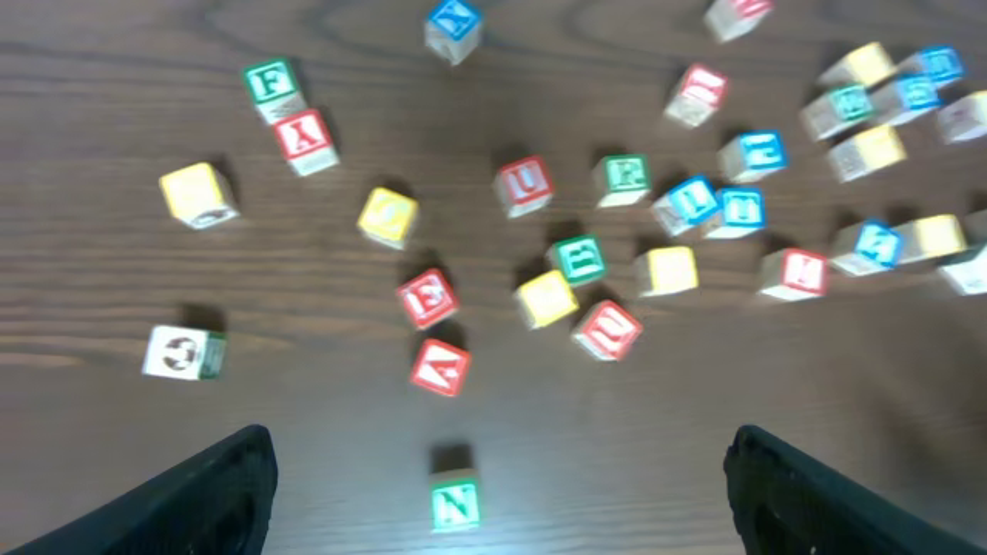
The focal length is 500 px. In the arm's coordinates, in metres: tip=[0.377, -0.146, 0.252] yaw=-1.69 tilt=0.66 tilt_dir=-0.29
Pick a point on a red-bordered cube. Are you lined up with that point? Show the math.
Red-bordered cube: pixel (429, 301)
Where the gripper would land, going straight down: (446, 396)
Offset right in the image ≈ -0.014 m
Offset up in the image ≈ 0.063 m
Image right, in the arm's axes = (cos(yaw), sin(yaw)) = (cos(-1.69), sin(-1.69)) = (-0.119, -0.993)
Image up, in the arm's axes = (-sin(yaw), cos(yaw)) = (0.993, -0.119)
Move = offset right · image right + offset up · image up = -0.014 · (-0.119, -0.993) + 0.063 · (0.993, -0.119) = (0.064, 0.006) m
Target = tip + move = (0.377, -0.146) + (0.064, 0.006) = (0.441, -0.140) m
Distance to move = √(0.064² + 0.006²) = 0.064 m
Lined up (within 0.02 m)? 0.064 ≥ 0.02, so no
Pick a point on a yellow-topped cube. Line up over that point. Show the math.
Yellow-topped cube: pixel (546, 298)
Where the gripper would land, going straight down: (446, 396)
Offset right in the image ≈ 0.064 m
Offset up in the image ≈ 0.066 m
Image right, in the arm's axes = (cos(yaw), sin(yaw)) = (cos(-1.69), sin(-1.69)) = (-0.119, -0.993)
Image up, in the arm's axes = (-sin(yaw), cos(yaw)) = (0.993, -0.119)
Move = offset right · image right + offset up · image up = 0.064 · (-0.119, -0.993) + 0.066 · (0.993, -0.119) = (0.058, -0.071) m
Target = tip + move = (0.377, -0.146) + (0.058, -0.071) = (0.435, -0.217) m
Distance to move = √(0.058² + (-0.071)²) = 0.092 m
Lined up before the move (within 0.02 m)? 0.092 ≥ 0.02, so no
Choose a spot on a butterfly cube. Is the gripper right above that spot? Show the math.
Butterfly cube: pixel (269, 77)
Where the gripper would land, going straight down: (446, 396)
Offset right in the image ≈ -0.127 m
Offset up in the image ≈ 0.212 m
Image right, in the arm's axes = (cos(yaw), sin(yaw)) = (cos(-1.69), sin(-1.69)) = (-0.119, -0.993)
Image up, in the arm's axes = (-sin(yaw), cos(yaw)) = (0.993, -0.119)
Move = offset right · image right + offset up · image up = -0.127 · (-0.119, -0.993) + 0.212 · (0.993, -0.119) = (0.226, 0.101) m
Target = tip + move = (0.377, -0.146) + (0.226, 0.101) = (0.603, -0.045) m
Distance to move = √(0.226² + 0.101²) = 0.248 m
Lined up (within 0.02 m)? 0.248 ≥ 0.02, so no
